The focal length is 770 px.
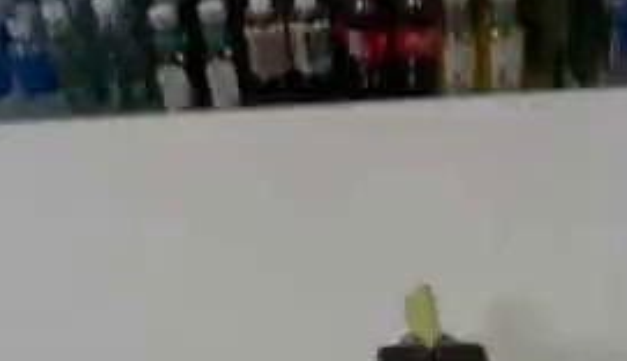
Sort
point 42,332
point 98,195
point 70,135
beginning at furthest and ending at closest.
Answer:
point 70,135
point 98,195
point 42,332

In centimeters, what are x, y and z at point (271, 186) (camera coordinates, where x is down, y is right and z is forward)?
(0.3, -1.7, 34.8)

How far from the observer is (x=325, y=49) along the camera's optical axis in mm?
1147

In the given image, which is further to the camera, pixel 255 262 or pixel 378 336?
pixel 255 262

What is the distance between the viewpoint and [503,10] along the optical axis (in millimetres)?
1099

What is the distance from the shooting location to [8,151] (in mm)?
403

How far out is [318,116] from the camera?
0.388m

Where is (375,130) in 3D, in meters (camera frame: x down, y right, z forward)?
(-0.024, 0.031, 0.373)

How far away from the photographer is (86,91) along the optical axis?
1224 mm

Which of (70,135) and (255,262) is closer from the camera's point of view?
(255,262)

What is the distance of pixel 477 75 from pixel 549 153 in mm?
828

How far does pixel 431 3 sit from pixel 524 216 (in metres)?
0.858

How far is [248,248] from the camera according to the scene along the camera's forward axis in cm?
31.4

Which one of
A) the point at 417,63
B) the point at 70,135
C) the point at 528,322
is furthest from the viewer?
the point at 417,63

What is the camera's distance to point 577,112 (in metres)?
0.364

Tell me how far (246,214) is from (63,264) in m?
0.075

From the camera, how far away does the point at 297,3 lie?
1.133m

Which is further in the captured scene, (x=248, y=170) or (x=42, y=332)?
(x=248, y=170)

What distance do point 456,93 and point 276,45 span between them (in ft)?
0.911

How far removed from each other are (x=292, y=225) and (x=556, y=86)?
2.810 feet

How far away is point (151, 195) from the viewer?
1.161ft

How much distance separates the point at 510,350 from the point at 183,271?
131 millimetres

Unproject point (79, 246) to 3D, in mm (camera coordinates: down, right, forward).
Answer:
(27, -95, 330)
